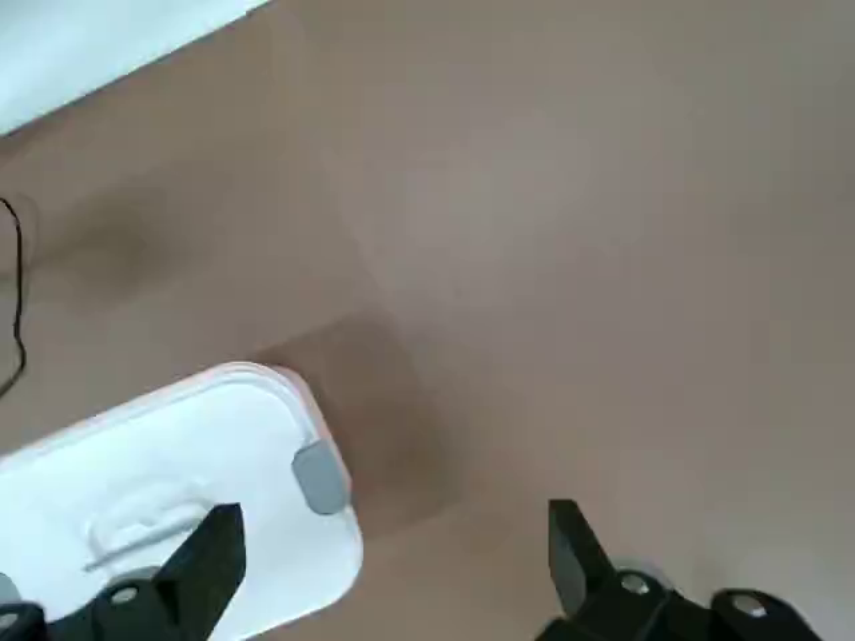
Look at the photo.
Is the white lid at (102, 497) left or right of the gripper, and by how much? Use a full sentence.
Lining my fingers up with the white lid at (102, 497) takes a sideways move of 285 millimetres left.
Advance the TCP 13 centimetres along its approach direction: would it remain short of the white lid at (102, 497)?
Yes.
